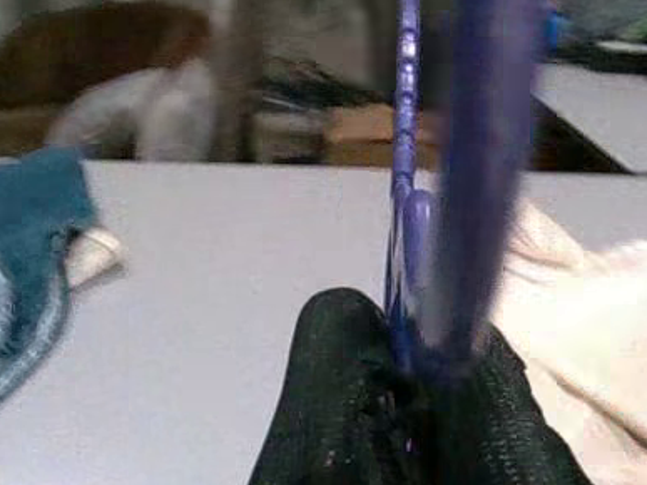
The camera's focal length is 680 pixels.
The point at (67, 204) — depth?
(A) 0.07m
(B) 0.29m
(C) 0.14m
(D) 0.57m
D
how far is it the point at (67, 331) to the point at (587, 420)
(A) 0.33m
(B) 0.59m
A
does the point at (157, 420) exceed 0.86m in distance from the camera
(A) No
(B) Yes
A
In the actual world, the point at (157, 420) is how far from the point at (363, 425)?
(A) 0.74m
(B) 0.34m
B
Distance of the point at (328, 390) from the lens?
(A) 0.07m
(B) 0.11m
A
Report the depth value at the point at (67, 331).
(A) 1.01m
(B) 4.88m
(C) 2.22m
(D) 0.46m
D
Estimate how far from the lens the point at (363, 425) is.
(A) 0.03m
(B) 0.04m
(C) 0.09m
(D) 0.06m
D
